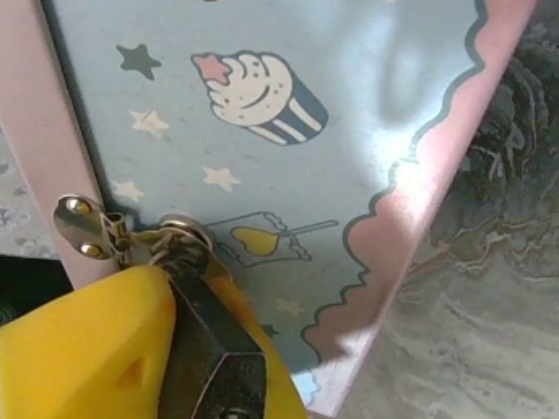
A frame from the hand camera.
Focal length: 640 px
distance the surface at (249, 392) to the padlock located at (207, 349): 0.010 metres
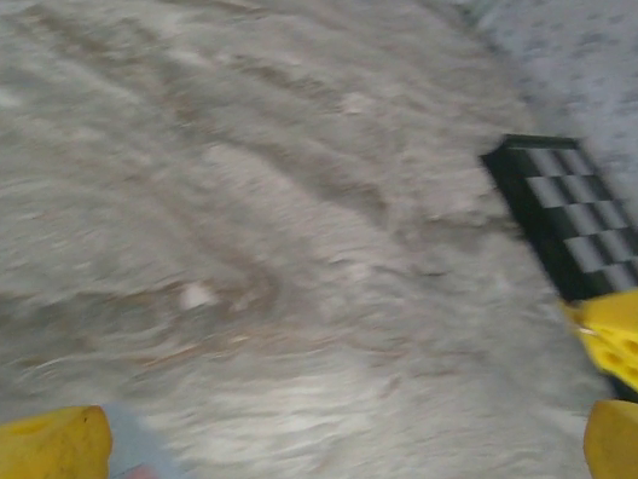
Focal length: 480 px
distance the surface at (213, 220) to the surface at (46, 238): 0.102 metres
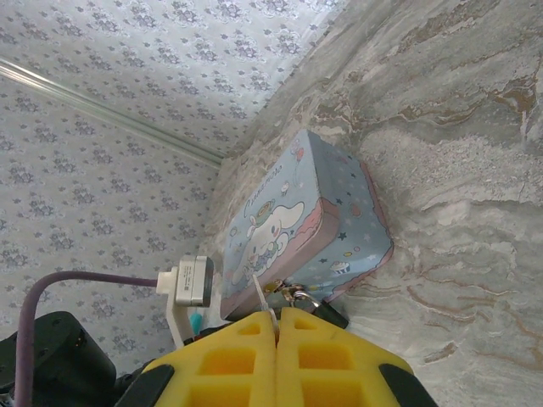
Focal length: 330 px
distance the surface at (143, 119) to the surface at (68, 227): 0.339 metres
